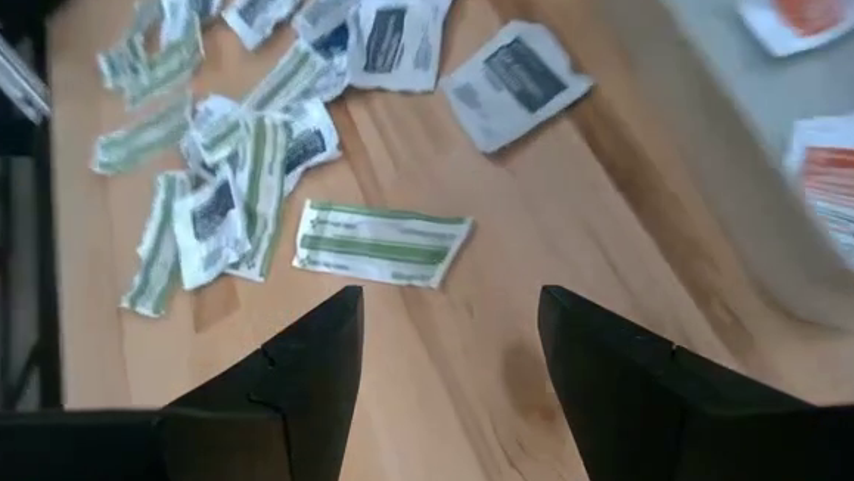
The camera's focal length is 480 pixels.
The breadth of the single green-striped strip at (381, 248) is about 0.033 m.
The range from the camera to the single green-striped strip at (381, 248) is 0.216 m.
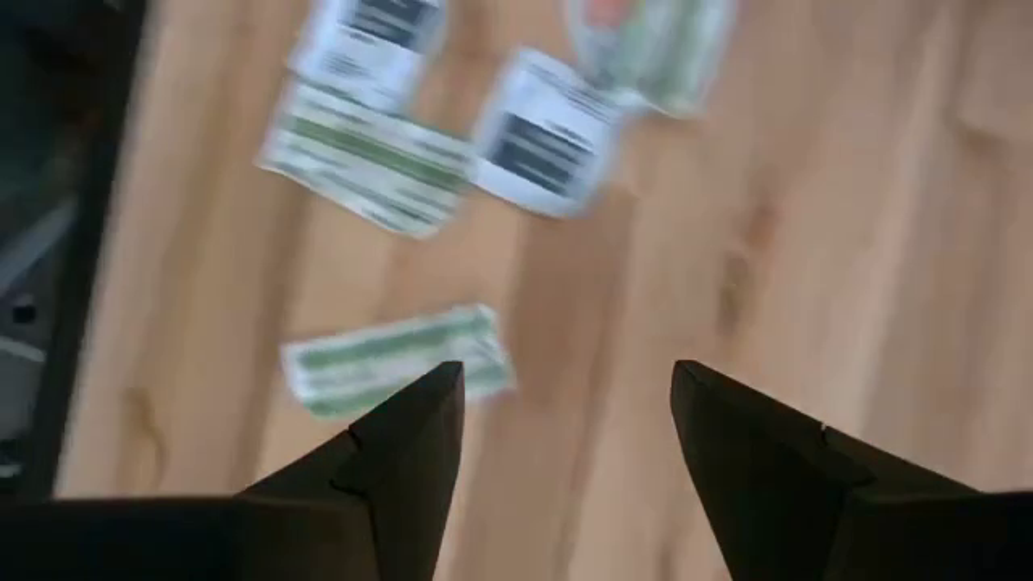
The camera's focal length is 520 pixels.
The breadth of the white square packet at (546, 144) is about 0.053 m.
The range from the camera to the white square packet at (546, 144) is 0.197 m.
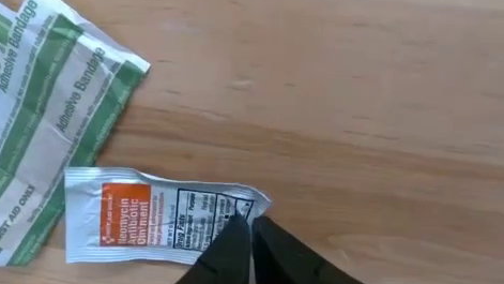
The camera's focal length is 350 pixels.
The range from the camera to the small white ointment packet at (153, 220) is 0.102 m.
